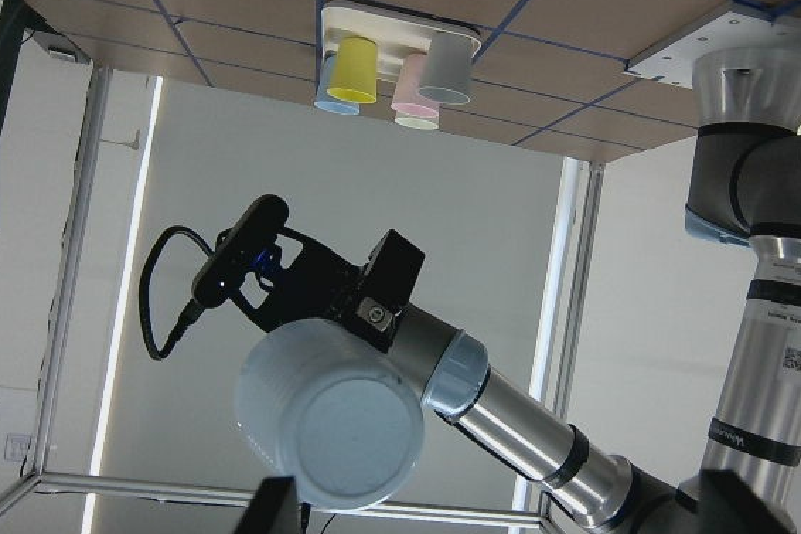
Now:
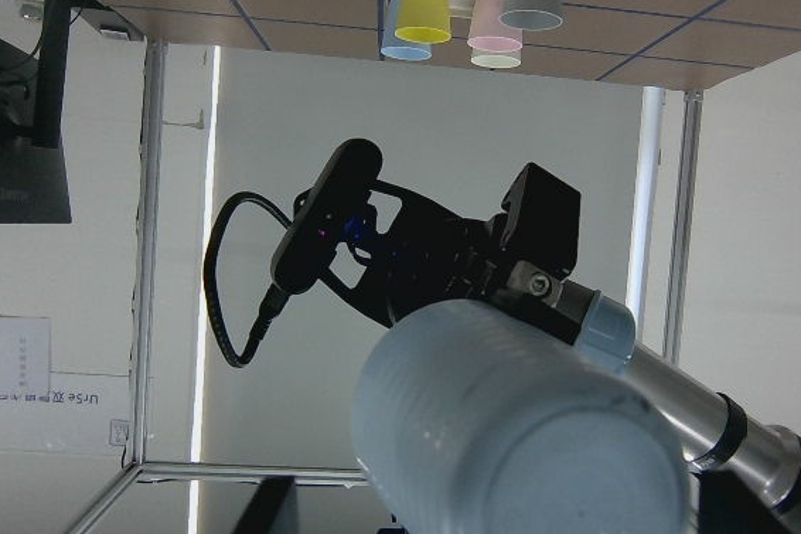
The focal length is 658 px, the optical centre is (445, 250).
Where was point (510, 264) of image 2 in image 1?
[360, 298]
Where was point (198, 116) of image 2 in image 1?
[134, 137]
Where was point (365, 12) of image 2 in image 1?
[304, 66]
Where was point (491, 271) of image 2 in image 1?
[348, 302]
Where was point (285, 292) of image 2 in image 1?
[201, 305]
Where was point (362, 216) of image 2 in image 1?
[270, 253]
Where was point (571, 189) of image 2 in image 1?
[416, 249]
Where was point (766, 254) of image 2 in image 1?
[665, 314]
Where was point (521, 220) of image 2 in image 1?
[373, 268]
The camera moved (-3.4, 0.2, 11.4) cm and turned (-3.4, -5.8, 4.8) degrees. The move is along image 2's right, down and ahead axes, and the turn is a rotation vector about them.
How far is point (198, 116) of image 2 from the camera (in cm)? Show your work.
In image 1: (134, 137)
Lens distortion: small
With the camera's turn undone = (134, 137) rotated by (3.4, 5.8, -4.8) degrees = (200, 125)
Parallax in y = 125 - 116 = 9 px, too small to triangulate
Depth by eye ≈ 240.4 cm
